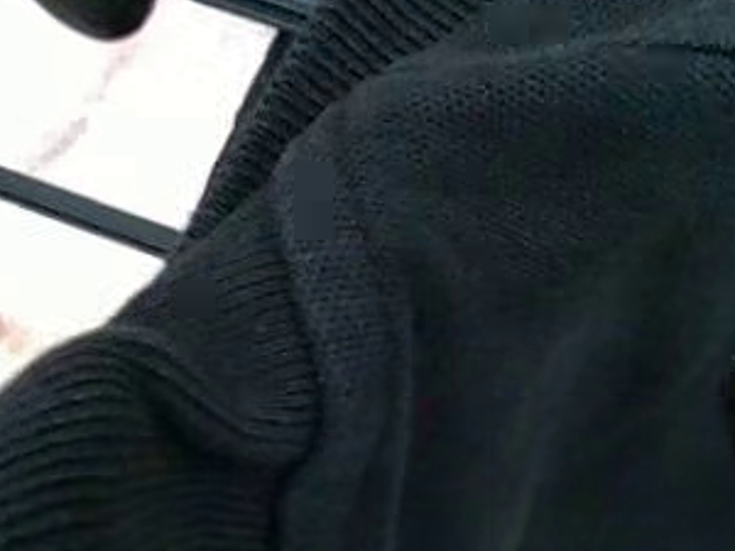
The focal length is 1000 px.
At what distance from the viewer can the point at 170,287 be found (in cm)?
7.7

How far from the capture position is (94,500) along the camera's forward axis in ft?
0.203

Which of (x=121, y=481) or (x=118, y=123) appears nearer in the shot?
(x=121, y=481)

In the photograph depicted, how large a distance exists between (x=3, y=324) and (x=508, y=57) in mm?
871

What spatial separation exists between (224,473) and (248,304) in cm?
1.3

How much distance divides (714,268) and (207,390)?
59 millimetres

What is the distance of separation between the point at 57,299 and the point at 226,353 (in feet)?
2.887

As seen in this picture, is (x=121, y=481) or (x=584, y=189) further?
(x=584, y=189)

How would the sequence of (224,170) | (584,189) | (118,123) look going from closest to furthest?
(584,189), (224,170), (118,123)

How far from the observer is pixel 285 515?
75 mm

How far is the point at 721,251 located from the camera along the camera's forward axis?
0.102 metres

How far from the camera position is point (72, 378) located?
2.55 inches

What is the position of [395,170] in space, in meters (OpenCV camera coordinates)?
(0.002, -0.009, 0.086)

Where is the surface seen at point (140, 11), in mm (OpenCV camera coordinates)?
(-33, -39, 147)

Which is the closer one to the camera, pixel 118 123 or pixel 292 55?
pixel 292 55

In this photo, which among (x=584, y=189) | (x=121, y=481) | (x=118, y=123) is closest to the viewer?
(x=121, y=481)

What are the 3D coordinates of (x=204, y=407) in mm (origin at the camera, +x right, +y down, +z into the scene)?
(-11, 9, 68)

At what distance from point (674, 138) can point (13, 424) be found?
0.209ft

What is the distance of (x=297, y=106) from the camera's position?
0.112 meters

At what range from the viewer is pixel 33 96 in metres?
1.027

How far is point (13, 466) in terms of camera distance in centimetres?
6.1

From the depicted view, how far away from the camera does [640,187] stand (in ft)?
0.309
